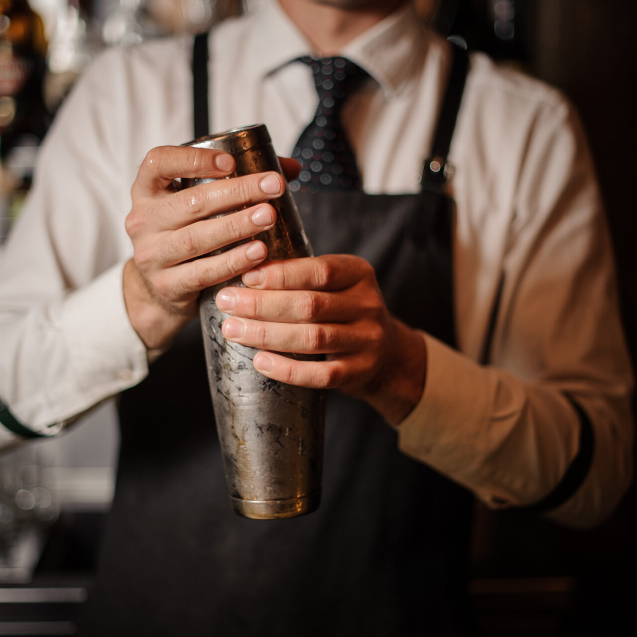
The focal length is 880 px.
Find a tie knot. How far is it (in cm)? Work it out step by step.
Pixel: (334, 77)
Edges: (300, 60), (358, 84)
Apparent size = √((358 − 300)² + (84 − 60)²) = 63 px
Physical size ≈ 6.1 cm
Distance from the camera = focal length × physical size ÷ apparent size = 880 × 6.1 ÷ 63 = 85.2 cm
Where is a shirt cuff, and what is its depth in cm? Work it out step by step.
Pixel: (447, 408)
Edges: (435, 466), (461, 352)
Apparent size = √((461 − 435)² + (466 − 352)²) = 117 px
Physical size ≈ 9.5 cm
Distance from the camera = focal length × physical size ÷ apparent size = 880 × 9.5 ÷ 117 = 71.5 cm
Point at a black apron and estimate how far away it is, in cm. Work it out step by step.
Pixel: (367, 478)
Edges: (223, 631), (468, 61)
Apparent size = √((468 − 223)² + (631 − 61)²) = 620 px
Physical size ≈ 60.5 cm
Distance from the camera = focal length × physical size ÷ apparent size = 880 × 60.5 ÷ 620 = 85.9 cm
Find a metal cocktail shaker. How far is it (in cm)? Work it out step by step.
Pixel: (249, 396)
Edges: (243, 129), (272, 517)
Apparent size = √((272 − 243)² + (517 − 129)²) = 389 px
Physical size ≈ 25.5 cm
Distance from the camera = focal length × physical size ÷ apparent size = 880 × 25.5 ÷ 389 = 57.7 cm
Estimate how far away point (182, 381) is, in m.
0.853
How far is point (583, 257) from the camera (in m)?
0.863
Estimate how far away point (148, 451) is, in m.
0.866
